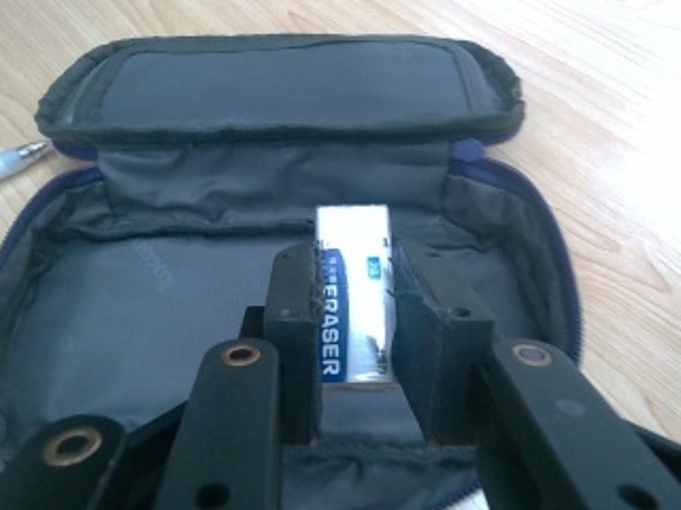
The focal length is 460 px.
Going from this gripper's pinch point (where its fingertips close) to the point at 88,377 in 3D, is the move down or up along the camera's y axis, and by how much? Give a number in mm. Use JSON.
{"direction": "down", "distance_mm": 39}

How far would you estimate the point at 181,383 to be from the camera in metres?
0.17

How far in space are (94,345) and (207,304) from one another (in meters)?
0.04

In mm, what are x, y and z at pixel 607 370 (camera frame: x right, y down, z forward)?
(106, 46, 189)

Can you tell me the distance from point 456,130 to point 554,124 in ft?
0.30

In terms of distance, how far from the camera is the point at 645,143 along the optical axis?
246 mm

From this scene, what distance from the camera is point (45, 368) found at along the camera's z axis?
0.17m

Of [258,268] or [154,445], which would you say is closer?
[154,445]

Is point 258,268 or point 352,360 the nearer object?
point 352,360

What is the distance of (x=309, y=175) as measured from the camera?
20.3 centimetres

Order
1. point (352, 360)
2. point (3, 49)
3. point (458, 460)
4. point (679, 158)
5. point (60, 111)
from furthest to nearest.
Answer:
point (3, 49) > point (679, 158) > point (60, 111) > point (458, 460) > point (352, 360)

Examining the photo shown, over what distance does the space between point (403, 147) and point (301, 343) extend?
138mm

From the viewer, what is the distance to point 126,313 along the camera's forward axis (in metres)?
0.18

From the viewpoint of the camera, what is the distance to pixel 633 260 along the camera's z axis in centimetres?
21.3

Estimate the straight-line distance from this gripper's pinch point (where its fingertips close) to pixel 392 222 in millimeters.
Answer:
98

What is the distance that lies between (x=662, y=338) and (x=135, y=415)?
0.690 ft

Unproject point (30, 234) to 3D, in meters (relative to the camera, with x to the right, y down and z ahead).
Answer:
(-0.122, -0.008, 0.174)

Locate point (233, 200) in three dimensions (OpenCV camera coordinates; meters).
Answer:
(-0.049, -0.024, 0.206)

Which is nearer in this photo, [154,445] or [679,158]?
[154,445]

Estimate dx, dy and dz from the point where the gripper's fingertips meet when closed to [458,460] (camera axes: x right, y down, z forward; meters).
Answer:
(0.035, 0.060, 0.038)

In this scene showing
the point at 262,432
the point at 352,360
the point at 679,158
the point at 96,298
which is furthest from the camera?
the point at 679,158

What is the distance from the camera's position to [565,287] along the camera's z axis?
15.6 centimetres

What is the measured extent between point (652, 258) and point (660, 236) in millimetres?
13

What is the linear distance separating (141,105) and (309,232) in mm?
98

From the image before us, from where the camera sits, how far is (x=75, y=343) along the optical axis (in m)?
0.17

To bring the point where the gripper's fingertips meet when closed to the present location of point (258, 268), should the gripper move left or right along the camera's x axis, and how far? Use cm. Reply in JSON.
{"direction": "left", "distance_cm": 3.8}

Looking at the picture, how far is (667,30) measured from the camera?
0.950 feet
